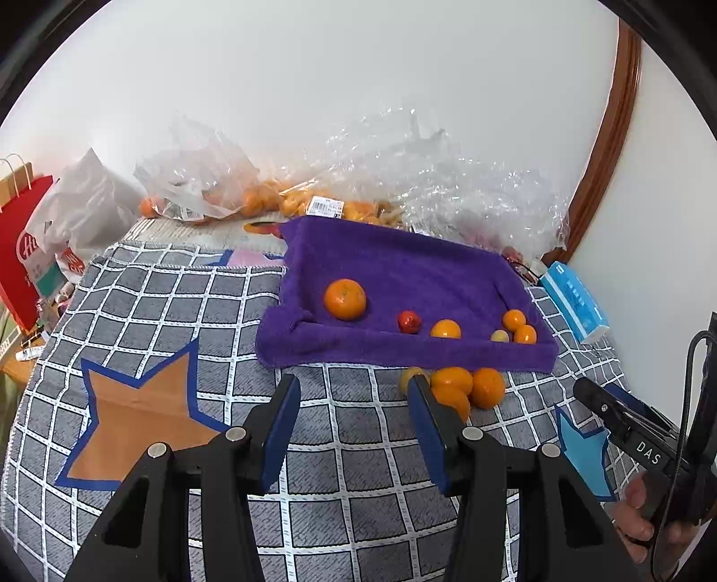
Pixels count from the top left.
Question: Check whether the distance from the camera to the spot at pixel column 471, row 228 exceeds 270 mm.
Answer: Yes.

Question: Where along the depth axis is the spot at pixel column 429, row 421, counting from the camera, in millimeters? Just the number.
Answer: 86

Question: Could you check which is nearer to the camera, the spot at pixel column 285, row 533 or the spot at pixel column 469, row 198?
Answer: spot at pixel column 285, row 533

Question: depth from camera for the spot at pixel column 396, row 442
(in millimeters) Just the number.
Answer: 201

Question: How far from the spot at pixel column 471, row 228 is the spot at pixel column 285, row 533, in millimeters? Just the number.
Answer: 468

